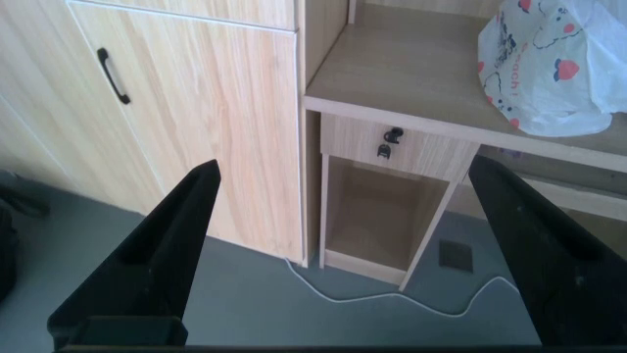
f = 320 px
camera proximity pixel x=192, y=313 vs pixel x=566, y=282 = Pixel x=566, y=282.
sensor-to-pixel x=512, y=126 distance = 52.3 centimeters.
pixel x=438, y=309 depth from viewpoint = 98.9 centimeters.
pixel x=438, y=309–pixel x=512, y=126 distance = 67.5 centimeters.
